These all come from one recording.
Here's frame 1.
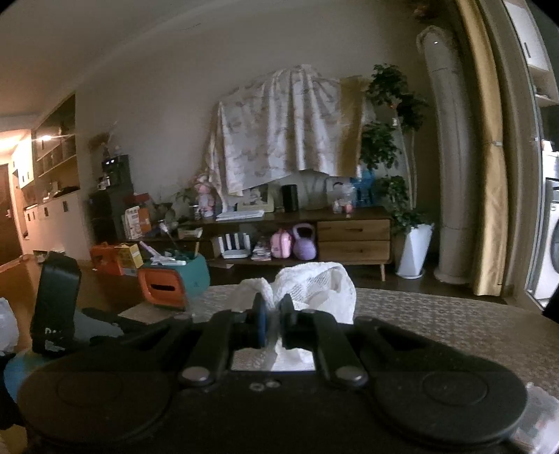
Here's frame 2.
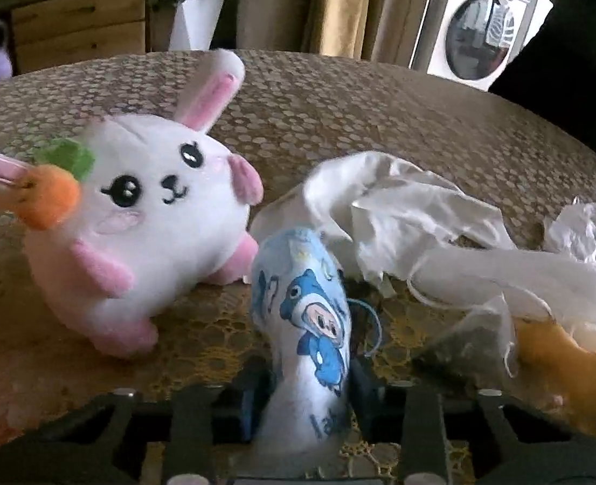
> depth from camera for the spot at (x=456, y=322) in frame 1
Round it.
0.49 meters
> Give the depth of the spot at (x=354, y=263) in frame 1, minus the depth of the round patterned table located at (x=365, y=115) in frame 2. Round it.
1.35 meters
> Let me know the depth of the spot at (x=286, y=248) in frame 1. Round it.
1.87 meters
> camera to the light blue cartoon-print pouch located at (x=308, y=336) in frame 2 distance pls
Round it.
0.12 meters
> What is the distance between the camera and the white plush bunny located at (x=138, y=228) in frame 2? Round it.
0.14 meters
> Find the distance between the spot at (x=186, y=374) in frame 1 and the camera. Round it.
0.05 meters
